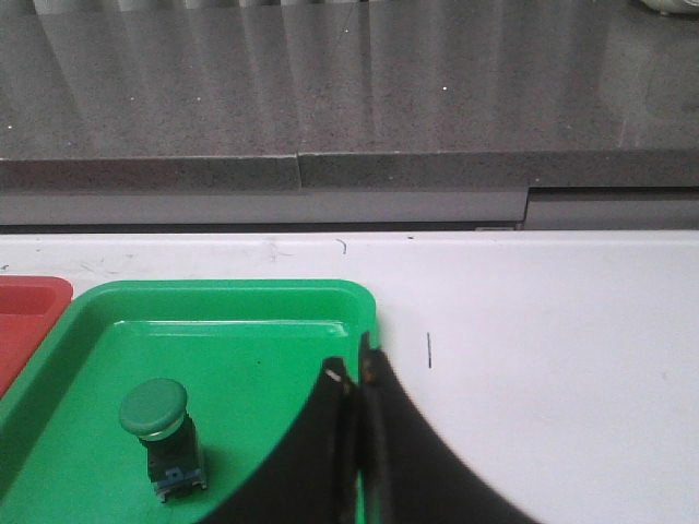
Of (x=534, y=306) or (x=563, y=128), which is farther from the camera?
(x=563, y=128)

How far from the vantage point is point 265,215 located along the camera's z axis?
1.894 ft

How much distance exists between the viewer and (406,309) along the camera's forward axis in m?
0.47

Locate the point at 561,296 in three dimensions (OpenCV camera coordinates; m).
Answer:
(0.187, 0.041, 0.469)

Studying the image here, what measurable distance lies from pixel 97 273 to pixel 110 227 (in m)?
0.08

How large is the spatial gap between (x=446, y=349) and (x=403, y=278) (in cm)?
9.4

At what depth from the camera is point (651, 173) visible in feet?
1.62

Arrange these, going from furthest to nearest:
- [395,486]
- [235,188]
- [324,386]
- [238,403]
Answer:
[235,188]
[238,403]
[324,386]
[395,486]

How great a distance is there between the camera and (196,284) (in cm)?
46.5

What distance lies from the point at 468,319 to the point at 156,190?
33.7 cm

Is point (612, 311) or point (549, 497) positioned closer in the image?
point (549, 497)

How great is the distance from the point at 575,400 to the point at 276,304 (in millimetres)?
240

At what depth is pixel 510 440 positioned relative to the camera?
1.183 feet

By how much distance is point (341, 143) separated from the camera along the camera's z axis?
0.53 meters

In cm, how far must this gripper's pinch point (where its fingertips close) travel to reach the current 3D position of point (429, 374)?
30.6

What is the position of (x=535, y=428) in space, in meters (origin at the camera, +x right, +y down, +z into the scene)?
(0.128, 0.121, 0.367)

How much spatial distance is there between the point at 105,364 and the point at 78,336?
0.03m

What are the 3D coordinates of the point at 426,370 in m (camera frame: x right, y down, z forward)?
(0.062, 0.093, 0.412)

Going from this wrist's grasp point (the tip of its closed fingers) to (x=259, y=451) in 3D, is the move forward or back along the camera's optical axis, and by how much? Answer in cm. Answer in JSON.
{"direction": "forward", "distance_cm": 24.6}

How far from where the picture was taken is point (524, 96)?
599 mm

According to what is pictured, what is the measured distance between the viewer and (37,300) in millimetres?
483

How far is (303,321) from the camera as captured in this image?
46.0 cm

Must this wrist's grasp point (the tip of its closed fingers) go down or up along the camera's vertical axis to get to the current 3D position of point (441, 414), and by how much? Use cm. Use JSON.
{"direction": "down", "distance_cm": 8.4}

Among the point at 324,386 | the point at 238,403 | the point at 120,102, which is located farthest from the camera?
the point at 120,102

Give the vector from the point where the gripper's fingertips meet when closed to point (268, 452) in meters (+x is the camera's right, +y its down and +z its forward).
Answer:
(-0.055, 0.104, 0.245)

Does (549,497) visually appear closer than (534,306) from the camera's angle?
Yes

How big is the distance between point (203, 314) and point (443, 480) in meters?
0.42
